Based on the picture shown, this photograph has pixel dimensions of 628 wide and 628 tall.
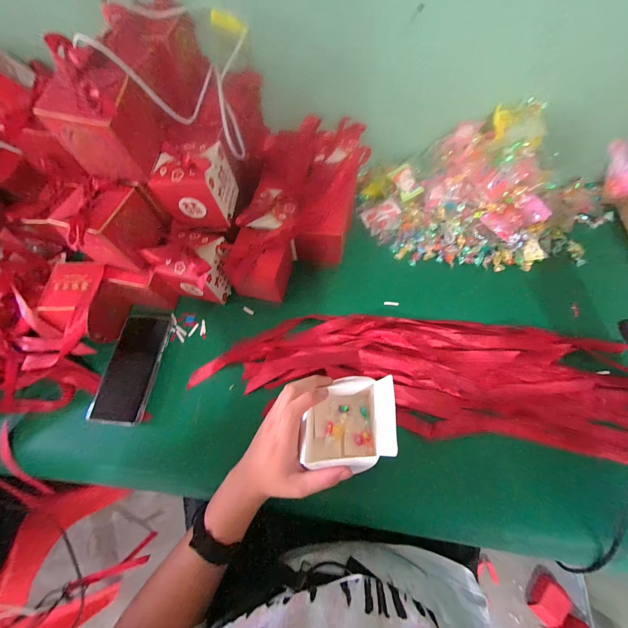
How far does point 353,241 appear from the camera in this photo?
19.96 inches

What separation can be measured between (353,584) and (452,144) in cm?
65.8

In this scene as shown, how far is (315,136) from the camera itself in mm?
499

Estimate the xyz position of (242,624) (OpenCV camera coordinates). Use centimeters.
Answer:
(-7.0, 30.5, 26.2)

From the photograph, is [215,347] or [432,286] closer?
[215,347]

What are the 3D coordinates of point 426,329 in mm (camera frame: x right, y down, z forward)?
(171, 24, 405)

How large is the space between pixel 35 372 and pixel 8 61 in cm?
55.2

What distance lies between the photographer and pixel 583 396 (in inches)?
13.49

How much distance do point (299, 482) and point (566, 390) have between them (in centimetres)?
36.8

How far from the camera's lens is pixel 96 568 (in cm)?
74.7

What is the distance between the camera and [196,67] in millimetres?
395

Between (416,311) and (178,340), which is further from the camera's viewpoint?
(416,311)

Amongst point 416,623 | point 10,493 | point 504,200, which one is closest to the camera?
point 416,623

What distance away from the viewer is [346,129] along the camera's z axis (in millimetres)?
504

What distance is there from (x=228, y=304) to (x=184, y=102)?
0.305m

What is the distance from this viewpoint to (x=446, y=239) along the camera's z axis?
1.619ft

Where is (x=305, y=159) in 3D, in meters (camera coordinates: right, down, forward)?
(-0.015, -0.282, 0.485)

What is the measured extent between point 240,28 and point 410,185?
343 mm

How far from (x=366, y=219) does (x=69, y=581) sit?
3.780 ft

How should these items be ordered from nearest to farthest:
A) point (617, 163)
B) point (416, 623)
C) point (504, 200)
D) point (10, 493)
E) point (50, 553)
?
point (416, 623) → point (617, 163) → point (504, 200) → point (10, 493) → point (50, 553)

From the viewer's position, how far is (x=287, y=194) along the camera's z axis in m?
0.449

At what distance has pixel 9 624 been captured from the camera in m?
0.547

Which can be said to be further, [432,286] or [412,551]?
[432,286]
